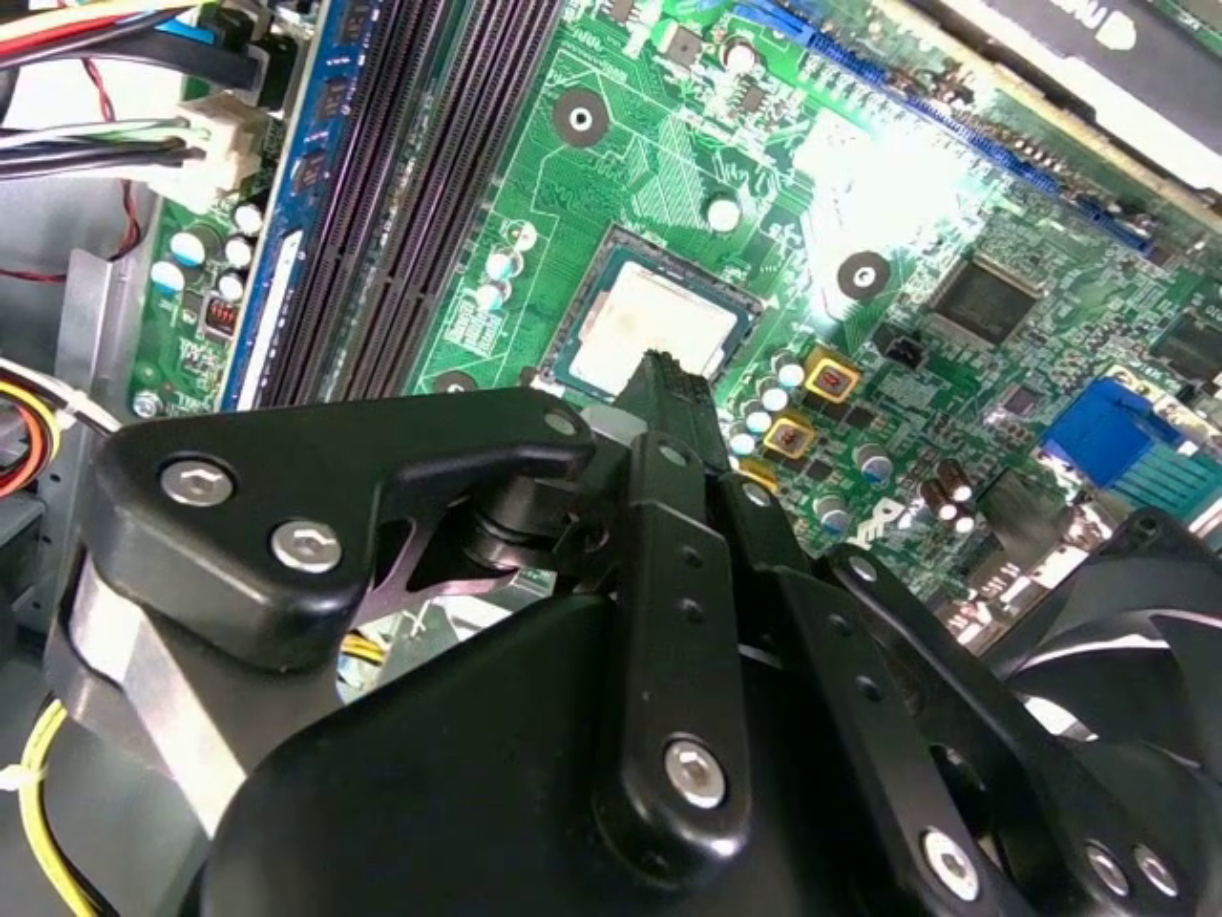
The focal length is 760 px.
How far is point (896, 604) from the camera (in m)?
0.115
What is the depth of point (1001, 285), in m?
0.178
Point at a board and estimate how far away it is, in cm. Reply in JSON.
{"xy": [833, 170], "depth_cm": 16.9}
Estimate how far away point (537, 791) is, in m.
0.063
